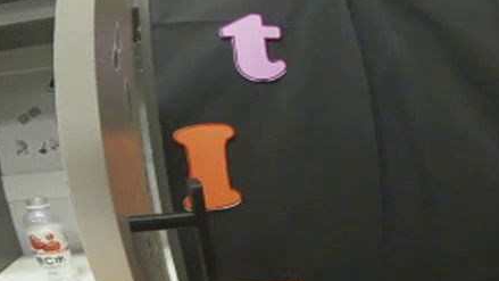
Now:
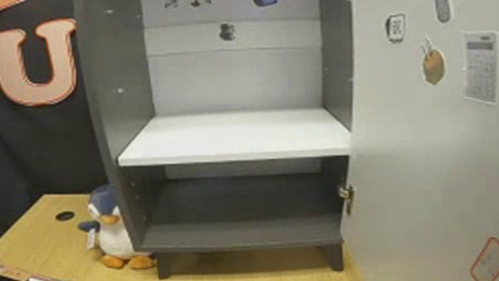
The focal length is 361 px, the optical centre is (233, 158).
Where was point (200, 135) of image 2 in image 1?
[47, 277]
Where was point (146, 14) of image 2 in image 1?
[2, 160]
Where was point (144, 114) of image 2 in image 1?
[9, 255]
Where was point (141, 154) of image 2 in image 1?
out of view
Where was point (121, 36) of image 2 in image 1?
out of view
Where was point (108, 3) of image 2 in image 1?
out of view
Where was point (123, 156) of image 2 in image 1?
out of view
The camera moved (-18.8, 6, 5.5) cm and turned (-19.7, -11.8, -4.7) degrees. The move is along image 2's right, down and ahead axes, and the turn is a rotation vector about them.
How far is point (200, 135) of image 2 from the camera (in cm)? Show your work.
Same point in image 1: (47, 277)
Lens distortion: too large to triangulate
Depth by eye ~ 70.3 cm
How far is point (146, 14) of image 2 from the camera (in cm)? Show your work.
Same point in image 1: (2, 160)
Lens distortion: too large to triangulate
Depth by eye ~ 75.5 cm
